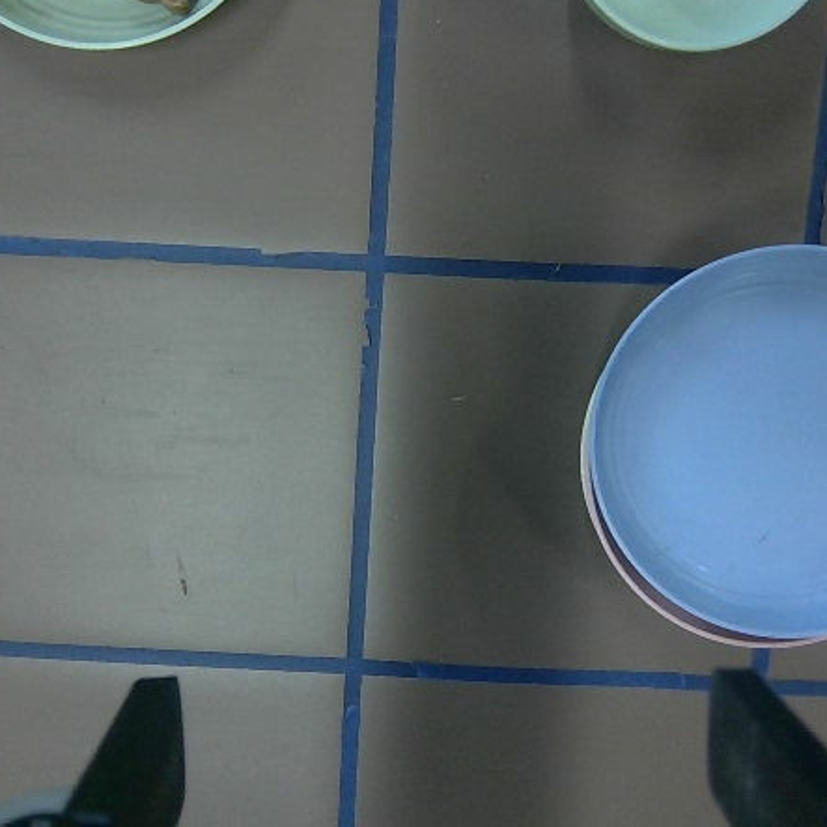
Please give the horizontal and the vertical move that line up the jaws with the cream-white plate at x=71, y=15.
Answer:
176mm to the left and 218mm up
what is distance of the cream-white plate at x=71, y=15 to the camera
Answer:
462mm
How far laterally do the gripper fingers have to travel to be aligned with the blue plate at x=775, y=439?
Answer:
213mm to the right
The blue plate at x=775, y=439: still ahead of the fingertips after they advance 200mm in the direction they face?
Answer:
Yes
